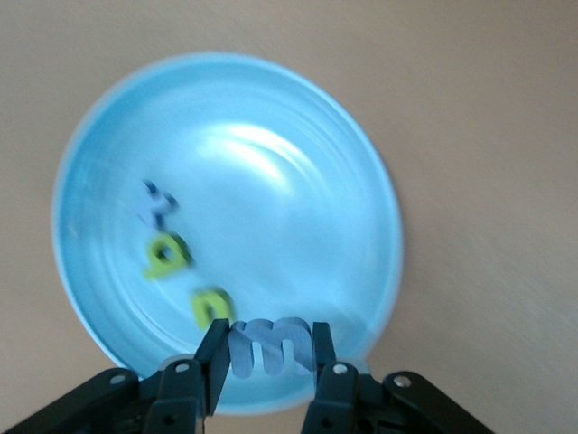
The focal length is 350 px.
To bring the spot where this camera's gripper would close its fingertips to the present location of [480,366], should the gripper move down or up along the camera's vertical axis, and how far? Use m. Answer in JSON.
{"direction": "down", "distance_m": 0.023}

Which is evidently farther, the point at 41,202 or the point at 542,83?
the point at 41,202

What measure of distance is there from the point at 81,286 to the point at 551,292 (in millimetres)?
274

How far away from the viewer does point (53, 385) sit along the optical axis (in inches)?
10.05

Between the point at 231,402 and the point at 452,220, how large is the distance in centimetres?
16.5

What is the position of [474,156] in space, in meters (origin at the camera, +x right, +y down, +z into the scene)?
(0.099, -0.035, 0.188)

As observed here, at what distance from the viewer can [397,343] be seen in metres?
0.208

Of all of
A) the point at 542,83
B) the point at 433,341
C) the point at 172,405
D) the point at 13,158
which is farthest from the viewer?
the point at 13,158

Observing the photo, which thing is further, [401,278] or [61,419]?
[401,278]

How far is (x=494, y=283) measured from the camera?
19.5 cm

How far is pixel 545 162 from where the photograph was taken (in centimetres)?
18.3

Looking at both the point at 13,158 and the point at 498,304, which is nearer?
the point at 498,304

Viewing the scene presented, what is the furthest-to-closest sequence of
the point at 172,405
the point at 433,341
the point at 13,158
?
the point at 13,158
the point at 433,341
the point at 172,405

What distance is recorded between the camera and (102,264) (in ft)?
0.723

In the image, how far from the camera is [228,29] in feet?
0.661

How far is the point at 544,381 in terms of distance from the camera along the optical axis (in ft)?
0.647

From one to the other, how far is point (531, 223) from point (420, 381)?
12.9 cm

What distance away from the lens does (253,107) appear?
193 mm

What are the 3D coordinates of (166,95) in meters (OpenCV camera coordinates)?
(-0.071, -0.071, 0.196)

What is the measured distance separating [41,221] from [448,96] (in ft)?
0.886

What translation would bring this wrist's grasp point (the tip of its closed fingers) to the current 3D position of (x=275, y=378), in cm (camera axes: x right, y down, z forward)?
(0.1, 3.0, 4.0)

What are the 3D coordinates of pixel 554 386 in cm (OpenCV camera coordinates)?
(14.9, 9.4, 19.7)

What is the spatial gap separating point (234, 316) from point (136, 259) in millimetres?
72

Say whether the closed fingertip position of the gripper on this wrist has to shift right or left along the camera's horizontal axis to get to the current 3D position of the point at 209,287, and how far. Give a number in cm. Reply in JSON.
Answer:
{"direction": "left", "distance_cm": 4.1}

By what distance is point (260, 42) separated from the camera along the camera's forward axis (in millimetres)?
199

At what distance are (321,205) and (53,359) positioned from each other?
0.739 ft

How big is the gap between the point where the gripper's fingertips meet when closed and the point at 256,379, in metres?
0.056
